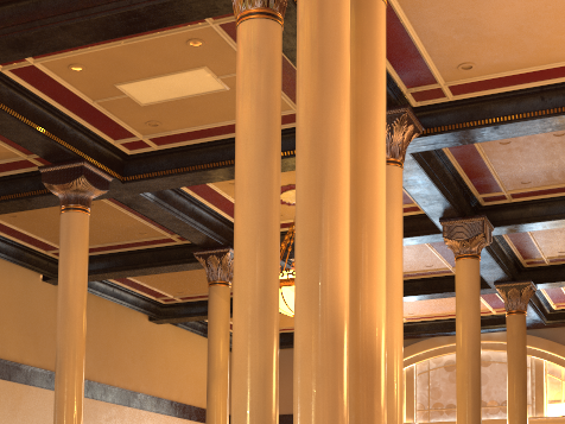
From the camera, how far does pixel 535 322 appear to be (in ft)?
72.1

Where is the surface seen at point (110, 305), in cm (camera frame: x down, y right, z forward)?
(183, -336, 2036)

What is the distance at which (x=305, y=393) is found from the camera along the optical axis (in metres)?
6.35

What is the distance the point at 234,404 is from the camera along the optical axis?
24.4 ft

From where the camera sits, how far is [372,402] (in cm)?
707

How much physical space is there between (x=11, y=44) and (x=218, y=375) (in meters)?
7.35

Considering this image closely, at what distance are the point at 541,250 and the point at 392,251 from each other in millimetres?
7426

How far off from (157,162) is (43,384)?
635 centimetres

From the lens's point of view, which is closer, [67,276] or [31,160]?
[67,276]

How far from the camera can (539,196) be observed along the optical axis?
15.0m

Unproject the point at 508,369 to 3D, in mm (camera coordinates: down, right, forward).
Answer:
(2784, 4068, 18269)

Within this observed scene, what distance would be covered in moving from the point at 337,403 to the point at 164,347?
16.2m

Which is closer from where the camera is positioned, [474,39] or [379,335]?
[379,335]

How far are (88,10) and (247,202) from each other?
2717mm

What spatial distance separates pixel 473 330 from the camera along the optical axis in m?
14.6

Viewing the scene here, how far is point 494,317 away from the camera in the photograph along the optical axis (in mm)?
22615

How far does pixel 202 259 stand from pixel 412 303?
21.7ft

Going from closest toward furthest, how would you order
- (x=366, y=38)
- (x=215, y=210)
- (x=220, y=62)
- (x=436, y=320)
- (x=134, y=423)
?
(x=366, y=38) < (x=220, y=62) < (x=215, y=210) < (x=134, y=423) < (x=436, y=320)

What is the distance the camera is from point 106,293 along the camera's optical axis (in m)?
19.6

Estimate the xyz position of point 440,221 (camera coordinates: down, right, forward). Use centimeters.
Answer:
(15, 226, 1502)

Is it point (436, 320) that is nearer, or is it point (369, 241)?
point (369, 241)

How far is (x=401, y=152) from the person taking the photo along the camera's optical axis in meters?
11.4

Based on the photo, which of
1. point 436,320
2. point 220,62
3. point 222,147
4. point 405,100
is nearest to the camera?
point 220,62
